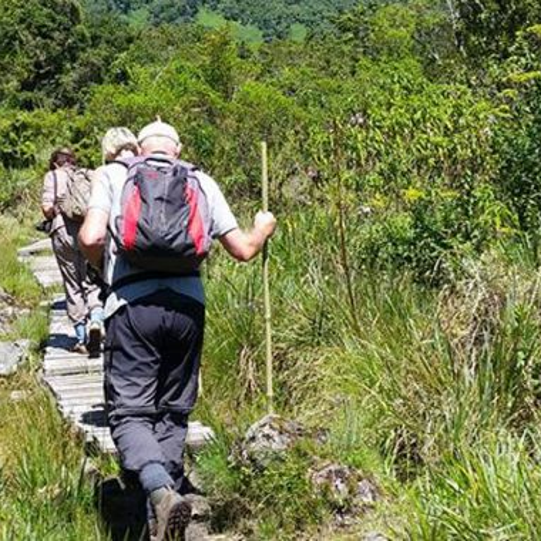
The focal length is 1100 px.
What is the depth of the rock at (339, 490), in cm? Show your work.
Endpoints: (324, 464), (365, 511)
Actual size ≈ 25.5 cm
Size in the image = sqrt((365 - 324)^2 + (511 - 464)^2) = 62 px
Depth = focal length * actual size / size in the image = 1100 * 25.5 / 62 = 452.4 cm
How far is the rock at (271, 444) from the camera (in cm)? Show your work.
Endpoints: (279, 415), (245, 466)
Actual size ≈ 27.2 cm
Size in the image = sqrt((279 - 245)^2 + (466 - 415)^2) = 61 px
Depth = focal length * actual size / size in the image = 1100 * 27.2 / 61 = 490.5 cm
